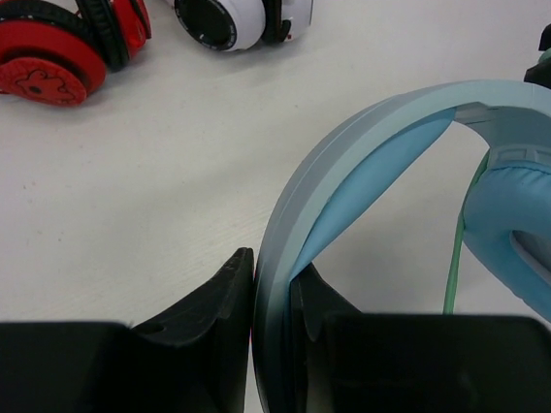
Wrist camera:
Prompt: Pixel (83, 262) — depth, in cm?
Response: ~33.3 centimeters

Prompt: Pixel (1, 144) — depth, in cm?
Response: ~34.8 centimeters

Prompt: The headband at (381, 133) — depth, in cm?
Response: ~11.1 centimeters

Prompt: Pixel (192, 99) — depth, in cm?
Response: ~39.1 centimeters

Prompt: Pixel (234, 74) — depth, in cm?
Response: ~40.7 centimeters

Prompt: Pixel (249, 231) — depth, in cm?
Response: ~36.4 centimeters

